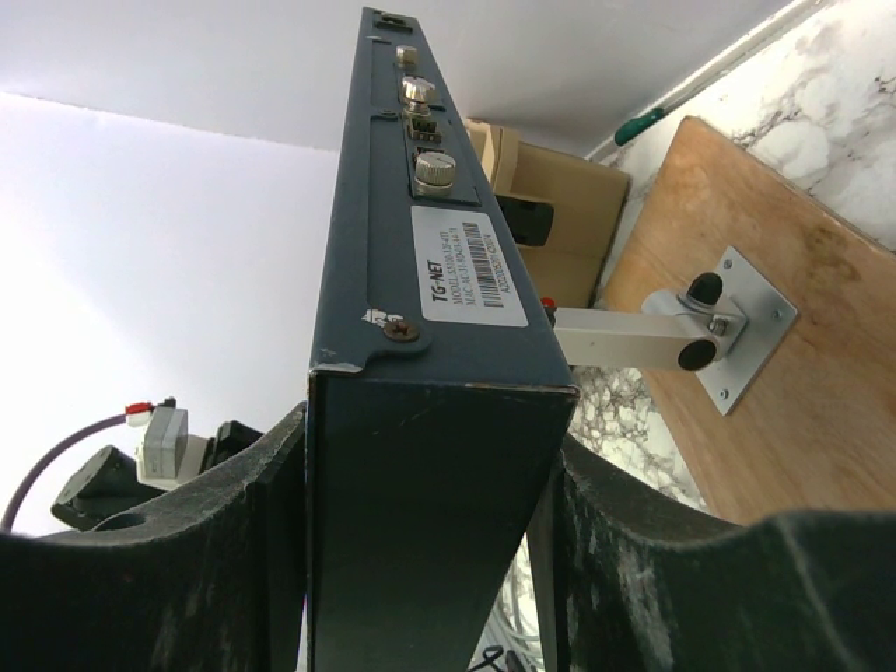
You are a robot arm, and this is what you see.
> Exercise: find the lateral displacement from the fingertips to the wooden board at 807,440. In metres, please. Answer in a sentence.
The TCP must translate sideways to align with the wooden board at 807,440, by 0.234m right.
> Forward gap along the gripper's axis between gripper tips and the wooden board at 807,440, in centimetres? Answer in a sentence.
The forward distance from the fingertips along the tool axis to the wooden board at 807,440 is 9.3cm.
